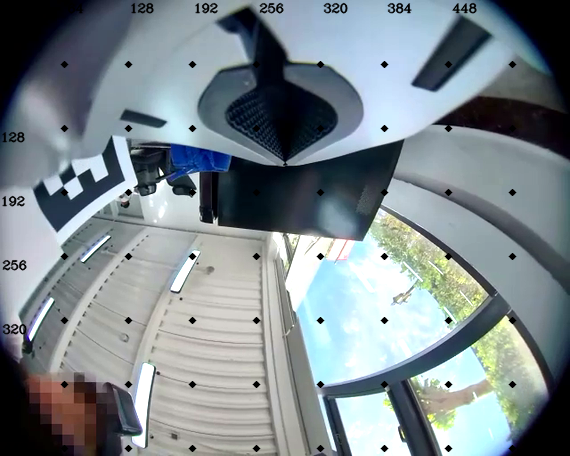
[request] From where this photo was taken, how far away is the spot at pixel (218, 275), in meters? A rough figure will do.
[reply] about 2.8m
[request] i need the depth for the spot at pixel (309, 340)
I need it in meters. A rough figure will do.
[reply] about 1.3m
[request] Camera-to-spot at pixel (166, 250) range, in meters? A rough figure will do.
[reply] about 2.8m
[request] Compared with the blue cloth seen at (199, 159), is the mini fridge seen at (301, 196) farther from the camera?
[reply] yes
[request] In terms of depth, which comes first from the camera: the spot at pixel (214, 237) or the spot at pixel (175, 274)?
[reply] the spot at pixel (175, 274)
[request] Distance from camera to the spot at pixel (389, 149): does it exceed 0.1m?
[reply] yes
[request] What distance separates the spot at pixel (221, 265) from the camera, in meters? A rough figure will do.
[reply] about 3.1m
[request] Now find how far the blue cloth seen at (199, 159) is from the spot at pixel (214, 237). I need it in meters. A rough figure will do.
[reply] about 4.1m
